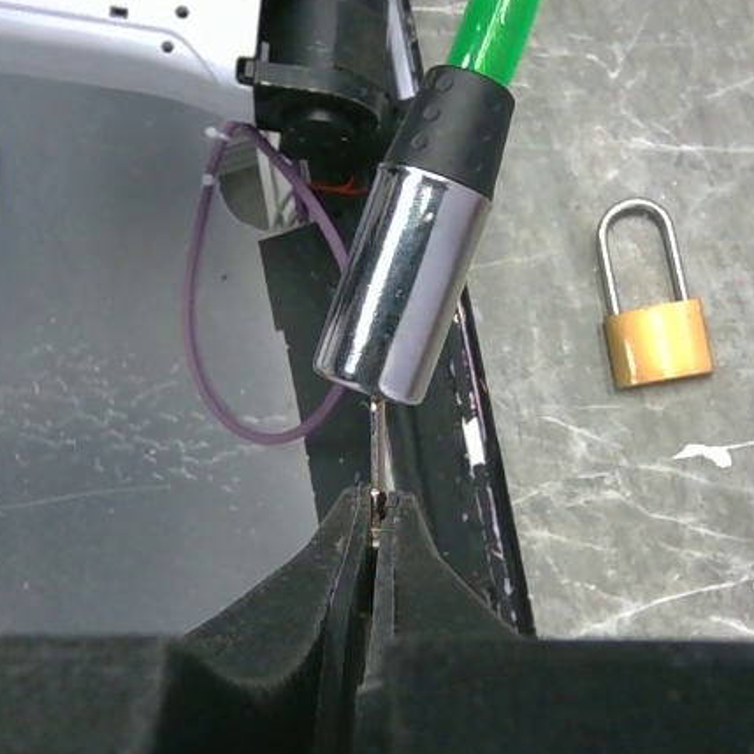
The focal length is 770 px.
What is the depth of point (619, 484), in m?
0.469
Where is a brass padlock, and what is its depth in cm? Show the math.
Position in the image: (656, 334)
Edge pixels: (632, 198), (664, 380)
Apparent size = sqrt((664 - 632)^2 + (380 - 198)^2) = 185 px
Real size ≈ 11.6 cm
Distance from the camera = focal length * real size / apparent size = 770 * 11.6 / 185 = 48.3 cm
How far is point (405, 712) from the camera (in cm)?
3.1
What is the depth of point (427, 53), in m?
0.515
